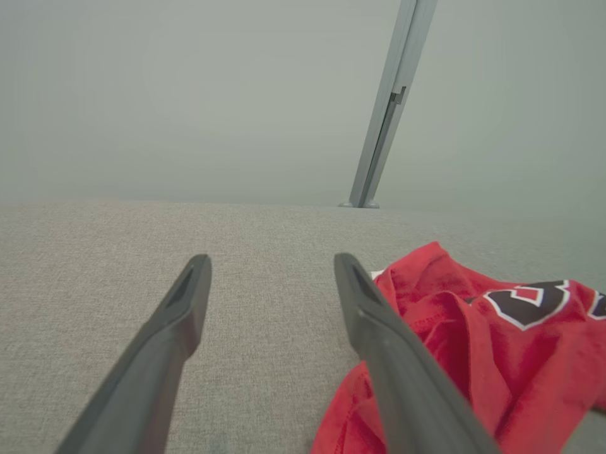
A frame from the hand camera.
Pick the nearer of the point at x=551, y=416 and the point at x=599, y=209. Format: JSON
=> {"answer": "point at x=551, y=416"}
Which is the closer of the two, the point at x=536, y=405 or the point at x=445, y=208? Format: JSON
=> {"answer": "point at x=536, y=405"}
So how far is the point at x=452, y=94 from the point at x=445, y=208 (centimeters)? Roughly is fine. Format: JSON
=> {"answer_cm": 29}
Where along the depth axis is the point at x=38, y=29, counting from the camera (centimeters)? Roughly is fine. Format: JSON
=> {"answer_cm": 48}
